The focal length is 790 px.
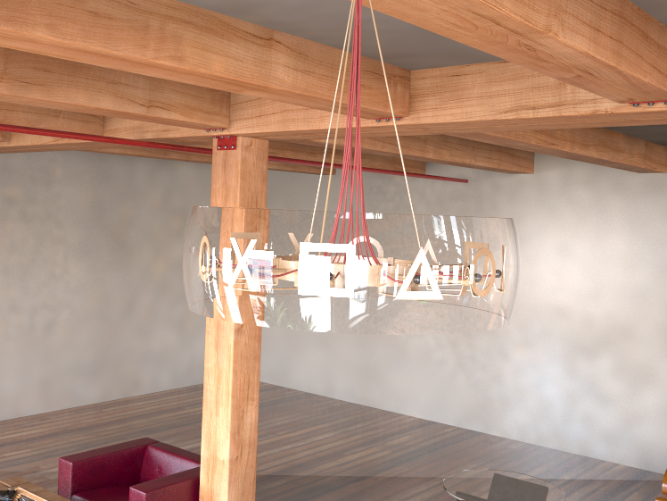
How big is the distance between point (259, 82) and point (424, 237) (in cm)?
216

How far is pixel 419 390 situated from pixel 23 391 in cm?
490

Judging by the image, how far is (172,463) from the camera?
249 inches

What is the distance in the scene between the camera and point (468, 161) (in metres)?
8.07

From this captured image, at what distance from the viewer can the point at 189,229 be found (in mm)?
1785

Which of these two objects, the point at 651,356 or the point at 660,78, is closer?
the point at 660,78

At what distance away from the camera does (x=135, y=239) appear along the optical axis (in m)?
10.6

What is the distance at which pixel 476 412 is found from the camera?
981 centimetres

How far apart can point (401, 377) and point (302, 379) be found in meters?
1.72

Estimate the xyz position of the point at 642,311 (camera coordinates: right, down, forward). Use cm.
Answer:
(327, 64, 859)

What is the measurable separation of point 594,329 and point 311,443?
3.37 m

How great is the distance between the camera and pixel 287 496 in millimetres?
7235

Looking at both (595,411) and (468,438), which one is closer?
(595,411)

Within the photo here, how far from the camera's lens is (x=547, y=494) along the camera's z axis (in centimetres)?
491

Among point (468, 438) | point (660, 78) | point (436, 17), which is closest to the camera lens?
point (436, 17)

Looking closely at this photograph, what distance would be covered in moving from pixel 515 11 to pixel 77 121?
464cm

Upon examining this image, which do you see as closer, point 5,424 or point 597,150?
point 597,150

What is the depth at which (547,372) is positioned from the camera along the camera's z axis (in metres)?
9.26

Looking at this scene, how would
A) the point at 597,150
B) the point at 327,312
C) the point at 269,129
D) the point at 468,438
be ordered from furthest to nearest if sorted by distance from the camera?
the point at 468,438
the point at 597,150
the point at 269,129
the point at 327,312

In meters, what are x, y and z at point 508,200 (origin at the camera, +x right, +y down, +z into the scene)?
(2.09, -0.60, 9.51)

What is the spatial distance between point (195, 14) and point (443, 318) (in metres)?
2.11

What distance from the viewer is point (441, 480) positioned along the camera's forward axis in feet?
26.0

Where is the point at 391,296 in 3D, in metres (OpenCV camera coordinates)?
(0.11, 0.09, 1.55)
